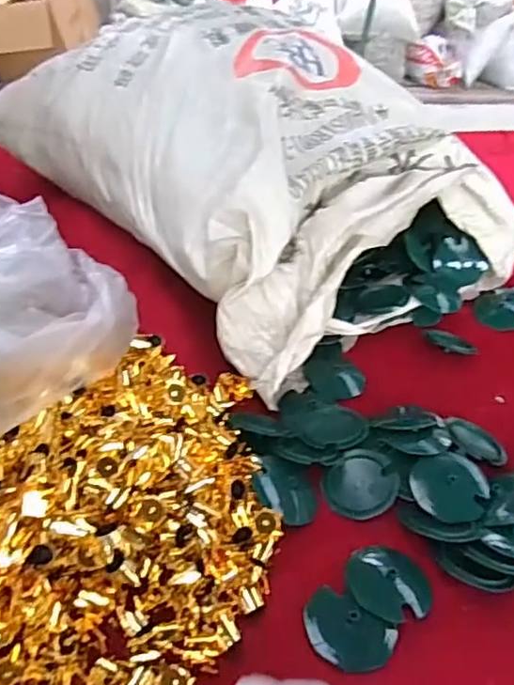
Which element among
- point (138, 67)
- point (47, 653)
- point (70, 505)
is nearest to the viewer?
point (47, 653)

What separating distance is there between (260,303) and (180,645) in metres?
0.349

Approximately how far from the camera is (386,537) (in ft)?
1.887

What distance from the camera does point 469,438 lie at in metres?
0.666

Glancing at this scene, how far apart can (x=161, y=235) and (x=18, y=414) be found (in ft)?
1.020

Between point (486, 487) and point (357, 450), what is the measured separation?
0.136 m

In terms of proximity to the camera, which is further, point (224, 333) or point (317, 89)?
point (317, 89)

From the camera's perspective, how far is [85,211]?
3.340 feet

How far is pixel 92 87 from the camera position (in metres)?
0.913

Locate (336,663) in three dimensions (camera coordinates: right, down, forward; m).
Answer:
(0.065, 0.263, 0.492)

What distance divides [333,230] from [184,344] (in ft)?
0.808

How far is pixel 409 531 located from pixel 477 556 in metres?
0.063

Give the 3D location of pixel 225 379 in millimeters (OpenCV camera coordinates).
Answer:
(-37, 43, 718)

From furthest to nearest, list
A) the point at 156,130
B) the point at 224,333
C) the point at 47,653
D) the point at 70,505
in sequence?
the point at 156,130 > the point at 224,333 > the point at 70,505 > the point at 47,653

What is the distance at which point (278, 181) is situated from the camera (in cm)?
66.4

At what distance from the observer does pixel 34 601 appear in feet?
1.547

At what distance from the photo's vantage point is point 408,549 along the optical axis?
0.564 m

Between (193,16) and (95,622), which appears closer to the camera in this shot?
(95,622)

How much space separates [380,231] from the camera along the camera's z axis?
80.3cm

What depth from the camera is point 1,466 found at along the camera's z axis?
1.815 feet

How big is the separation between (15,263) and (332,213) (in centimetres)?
36.5

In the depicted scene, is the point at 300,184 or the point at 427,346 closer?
the point at 300,184

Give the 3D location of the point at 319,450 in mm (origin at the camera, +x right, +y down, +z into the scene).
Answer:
(66, 116, 647)
